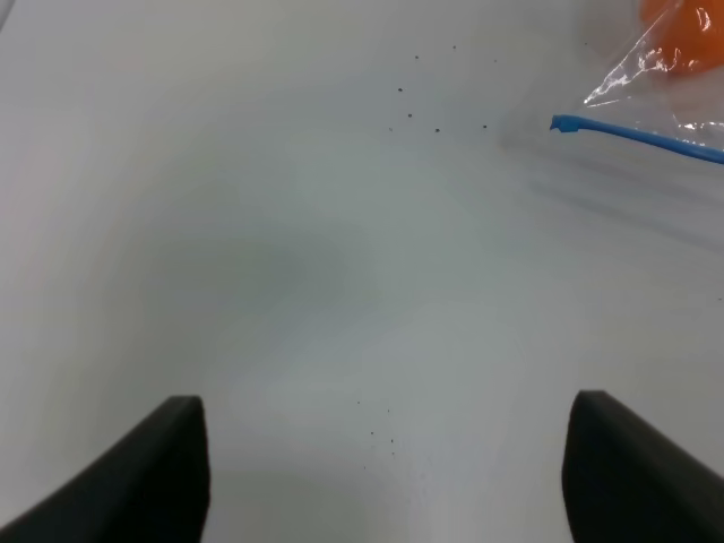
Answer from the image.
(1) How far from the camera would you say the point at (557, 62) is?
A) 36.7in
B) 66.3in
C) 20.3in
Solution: C
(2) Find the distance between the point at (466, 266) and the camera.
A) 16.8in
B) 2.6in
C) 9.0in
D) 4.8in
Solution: A
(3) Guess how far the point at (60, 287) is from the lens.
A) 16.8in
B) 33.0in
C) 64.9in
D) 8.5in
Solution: A
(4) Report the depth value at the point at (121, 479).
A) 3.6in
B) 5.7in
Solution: A
